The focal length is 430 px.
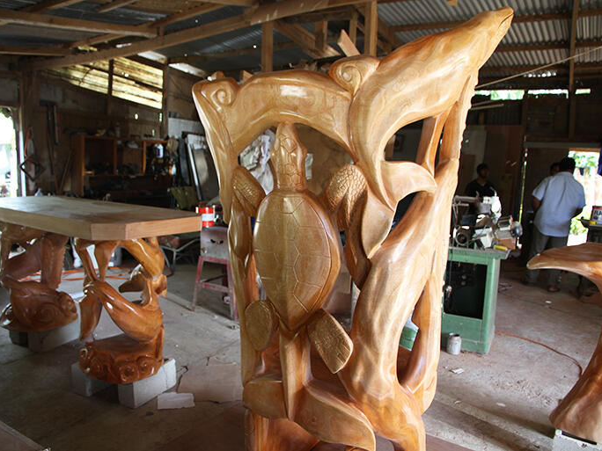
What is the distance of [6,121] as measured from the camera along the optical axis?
814 centimetres

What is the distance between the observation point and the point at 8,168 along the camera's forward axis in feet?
27.3

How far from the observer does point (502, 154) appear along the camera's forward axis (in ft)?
22.8

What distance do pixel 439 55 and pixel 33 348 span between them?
347 cm

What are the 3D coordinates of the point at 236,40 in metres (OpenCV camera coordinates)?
(-0.85, -2.41, 5.57)

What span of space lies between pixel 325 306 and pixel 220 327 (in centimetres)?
282

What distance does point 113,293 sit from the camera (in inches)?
99.3

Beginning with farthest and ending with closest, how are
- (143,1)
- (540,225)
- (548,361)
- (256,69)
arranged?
(256,69)
(540,225)
(143,1)
(548,361)

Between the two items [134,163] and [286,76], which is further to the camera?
[134,163]

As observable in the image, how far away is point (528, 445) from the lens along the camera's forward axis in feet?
7.44

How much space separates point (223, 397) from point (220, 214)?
222 centimetres

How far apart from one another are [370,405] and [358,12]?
3.82 metres

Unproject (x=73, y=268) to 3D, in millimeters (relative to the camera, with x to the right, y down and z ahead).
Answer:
(-2988, 566, 5570)

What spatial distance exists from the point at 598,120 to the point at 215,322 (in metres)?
6.12

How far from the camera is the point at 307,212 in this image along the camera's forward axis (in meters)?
1.03

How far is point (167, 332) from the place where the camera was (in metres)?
3.59

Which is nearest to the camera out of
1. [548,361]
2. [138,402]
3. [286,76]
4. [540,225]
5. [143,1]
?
[286,76]

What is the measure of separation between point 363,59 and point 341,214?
0.36 m

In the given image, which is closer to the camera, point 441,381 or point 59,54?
point 441,381

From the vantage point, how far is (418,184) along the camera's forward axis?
3.42ft

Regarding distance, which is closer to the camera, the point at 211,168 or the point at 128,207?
the point at 128,207

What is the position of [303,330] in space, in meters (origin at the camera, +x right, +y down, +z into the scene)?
(0.01, 0.27, 1.09)

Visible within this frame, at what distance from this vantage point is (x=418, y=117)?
1.01 m
